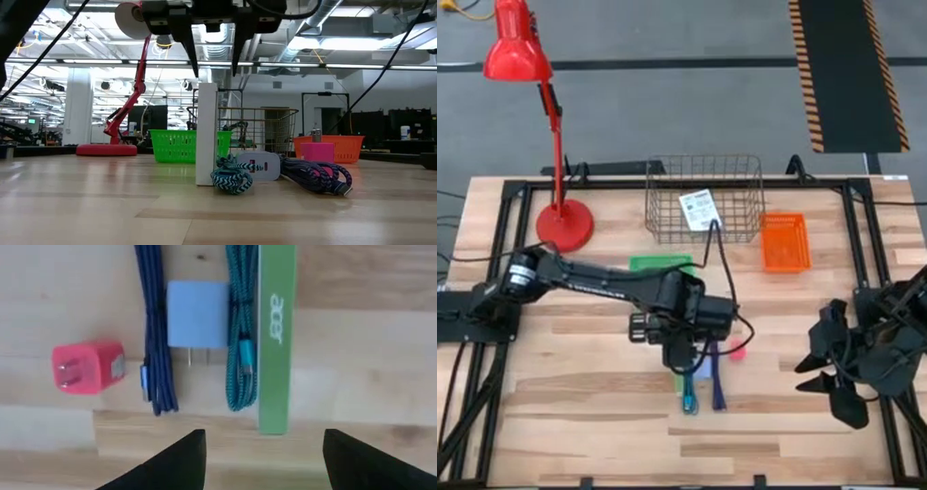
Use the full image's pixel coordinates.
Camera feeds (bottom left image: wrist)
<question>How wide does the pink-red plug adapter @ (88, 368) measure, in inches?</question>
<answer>~1.9 in</answer>
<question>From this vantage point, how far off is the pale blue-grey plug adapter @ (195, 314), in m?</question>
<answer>~0.191 m</answer>
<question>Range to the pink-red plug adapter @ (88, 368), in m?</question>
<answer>~0.195 m</answer>
